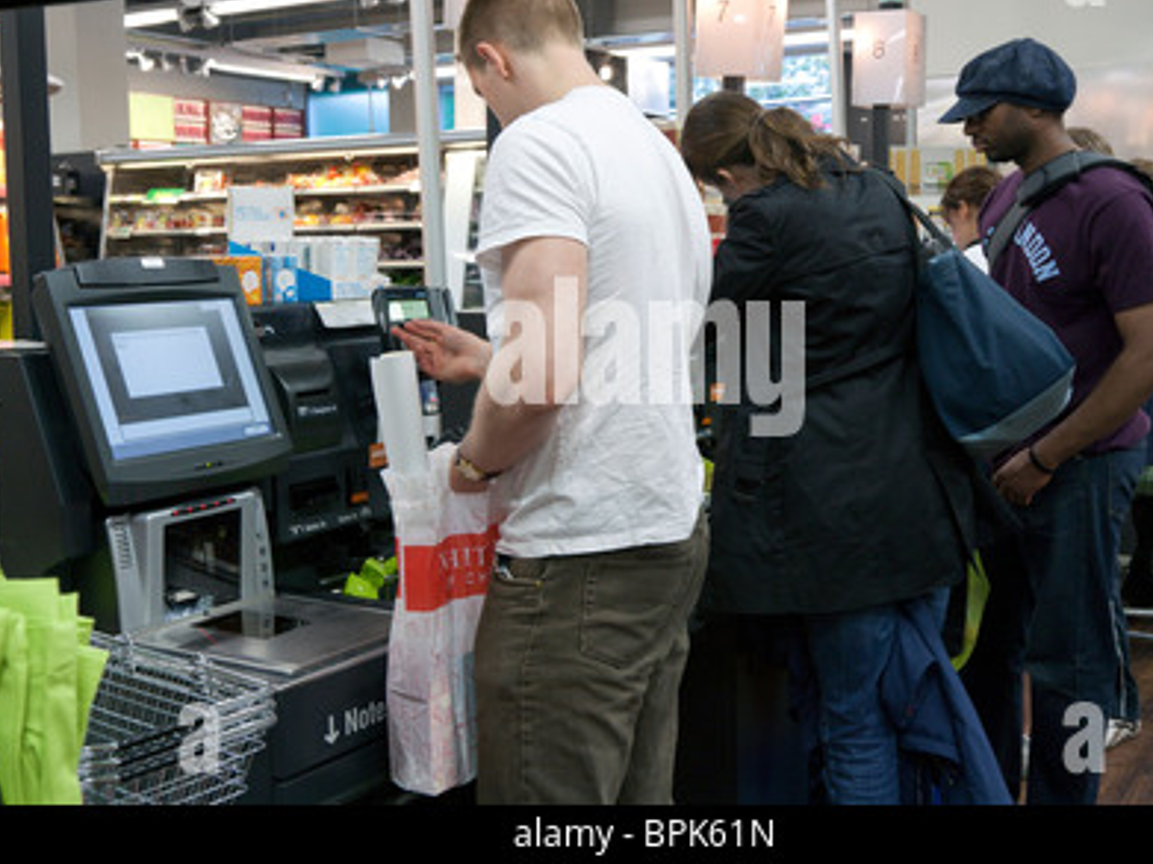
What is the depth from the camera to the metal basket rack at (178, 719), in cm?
159.3
